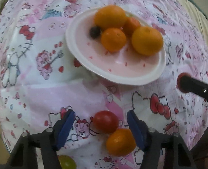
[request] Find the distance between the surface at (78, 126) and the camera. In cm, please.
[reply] 12.1
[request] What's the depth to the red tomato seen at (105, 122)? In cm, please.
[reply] 11.3
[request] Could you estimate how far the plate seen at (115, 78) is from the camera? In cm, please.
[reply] 11.9
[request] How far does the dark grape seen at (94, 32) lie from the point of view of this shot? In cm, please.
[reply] 15.0
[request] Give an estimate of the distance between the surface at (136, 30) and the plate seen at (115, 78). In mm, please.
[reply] 106
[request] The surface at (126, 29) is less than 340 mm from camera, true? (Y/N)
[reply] Y
